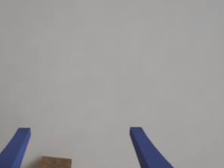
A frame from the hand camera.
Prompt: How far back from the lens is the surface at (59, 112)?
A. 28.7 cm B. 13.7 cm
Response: A.

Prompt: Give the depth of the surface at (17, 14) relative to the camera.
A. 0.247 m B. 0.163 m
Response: A.

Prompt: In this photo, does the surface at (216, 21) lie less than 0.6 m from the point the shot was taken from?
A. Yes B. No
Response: A.

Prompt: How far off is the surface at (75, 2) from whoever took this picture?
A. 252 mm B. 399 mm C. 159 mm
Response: A.

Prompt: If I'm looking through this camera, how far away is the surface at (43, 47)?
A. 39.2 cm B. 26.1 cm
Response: B.

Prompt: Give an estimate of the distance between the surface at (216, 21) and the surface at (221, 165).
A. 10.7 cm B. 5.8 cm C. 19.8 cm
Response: C.

